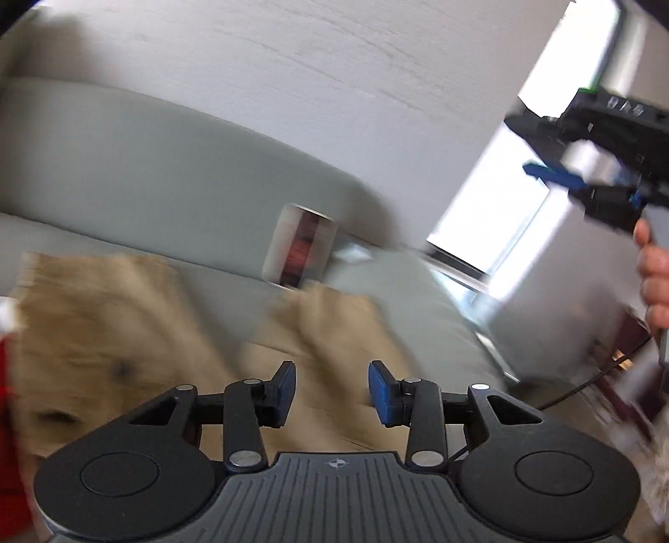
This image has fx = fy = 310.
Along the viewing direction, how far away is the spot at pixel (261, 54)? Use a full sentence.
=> The spot at pixel (261, 54) has a depth from the camera of 0.503 m.
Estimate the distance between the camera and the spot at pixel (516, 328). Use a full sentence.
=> The distance between the lens and the spot at pixel (516, 328) is 1.253 m.
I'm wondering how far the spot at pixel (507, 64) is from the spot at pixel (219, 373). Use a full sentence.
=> Between the spot at pixel (219, 373) and the spot at pixel (507, 64), the distance is 1.048 m.
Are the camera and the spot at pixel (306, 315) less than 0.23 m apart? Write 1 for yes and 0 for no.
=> 0
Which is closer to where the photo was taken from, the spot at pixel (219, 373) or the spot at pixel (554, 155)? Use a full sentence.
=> Between the spot at pixel (219, 373) and the spot at pixel (554, 155), the lens is nearest to the spot at pixel (554, 155).
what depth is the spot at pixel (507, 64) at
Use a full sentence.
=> As far as I can tell, the spot at pixel (507, 64) is 0.618 m from the camera.
